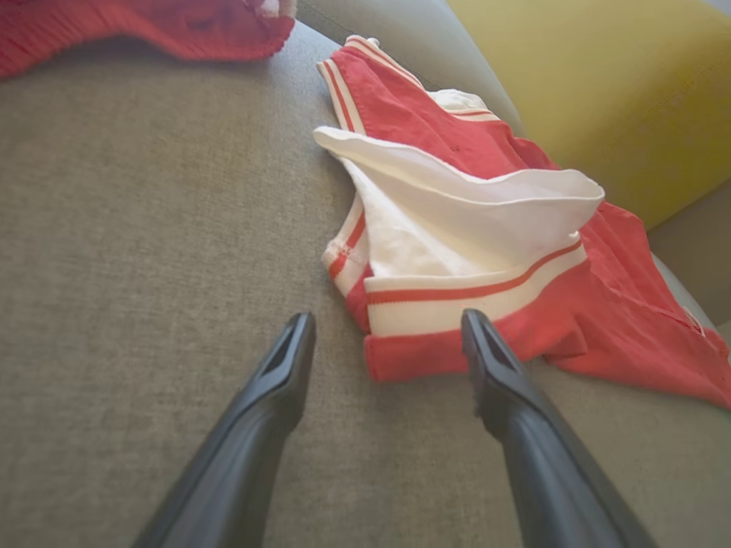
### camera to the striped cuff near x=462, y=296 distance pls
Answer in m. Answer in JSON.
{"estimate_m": 0.127}

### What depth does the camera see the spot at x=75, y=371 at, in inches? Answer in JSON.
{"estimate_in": 3.1}

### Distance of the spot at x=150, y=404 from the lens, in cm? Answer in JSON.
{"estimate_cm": 8.3}

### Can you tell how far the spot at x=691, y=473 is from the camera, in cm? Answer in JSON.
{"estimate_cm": 20.5}

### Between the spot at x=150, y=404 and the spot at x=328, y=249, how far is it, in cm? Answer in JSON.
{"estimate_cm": 7.1}

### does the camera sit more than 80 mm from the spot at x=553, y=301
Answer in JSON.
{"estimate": true}

